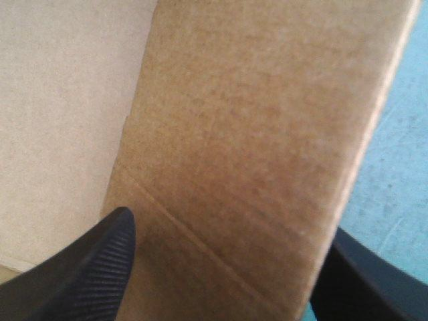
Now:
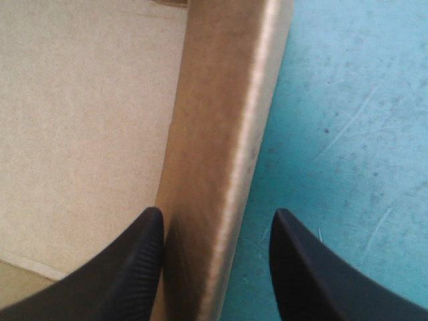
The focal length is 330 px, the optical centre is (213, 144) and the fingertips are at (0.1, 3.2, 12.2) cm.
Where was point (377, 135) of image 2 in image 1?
[394, 150]
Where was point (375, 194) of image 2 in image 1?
[388, 204]
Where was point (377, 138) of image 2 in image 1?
[394, 152]
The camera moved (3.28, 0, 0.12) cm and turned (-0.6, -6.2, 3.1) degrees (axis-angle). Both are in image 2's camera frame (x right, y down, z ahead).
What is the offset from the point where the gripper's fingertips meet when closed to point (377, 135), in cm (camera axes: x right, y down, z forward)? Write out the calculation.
Match in image 1: (394, 150)
Lens distortion: small
With the camera's turn undone = (394, 150) rotated by (0.6, 6.2, -3.1) degrees = (444, 135)
Parallax in x = 444 - 377 = 67 px
Pixels from centre = 444 - 213 = 231 px
Depth = (focal length × move right - pixels from centre × move ahead) / parallax = (330 × 3.28 - 231 × 0.12) / 67 = (1082.4 - 27.72) / 67 = 1054.68 / 67 = 15.7 cm
Right of the camera = (x - centre x) × depth / focal length = (377 - 213) × 15.7 / 330 = 7.8 cm
Down from the camera = (y - centre y) × depth / focal length = (135 - 144) × 15.7 / 330 = -0.4 cm
Offset = (right, down, depth) - fingertips = (7.8, -0.4, 15.7) - (0.1, 3.2, 12.2) = (7.7, -3.6, 3.5) cm
Would the fingertips close on that exact spot? no
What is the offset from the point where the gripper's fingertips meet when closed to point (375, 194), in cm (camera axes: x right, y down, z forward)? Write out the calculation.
Match in image 1: (388, 204)
Lens distortion: small
With the camera's turn undone = (388, 204) rotated by (0.6, 6.2, -3.1) degrees = (440, 193)
Parallax in x = 440 - 375 = 65 px
Pixels from centre = 440 - 213 = 227 px
Depth = (focal length × move right - pixels from centre × move ahead) / parallax = (330 × 3.28 - 227 × 0.12) / 65 = (1082.4 - 27.24) / 65 = 1055.16 / 65 = 16.2 cm
Right of the camera = (x - centre x) × depth / focal length = (375 - 213) × 16.2 / 330 = 8.0 cm
Down from the camera = (y - centre y) × depth / focal length = (194 - 144) × 16.2 / 330 = 2.5 cm
Offset = (right, down, depth) - fingertips = (8.0, 2.5, 16.2) - (0.1, 3.2, 12.2) = (7.9, -0.7, 4.0) cm
Would the fingertips close on that exact spot? no
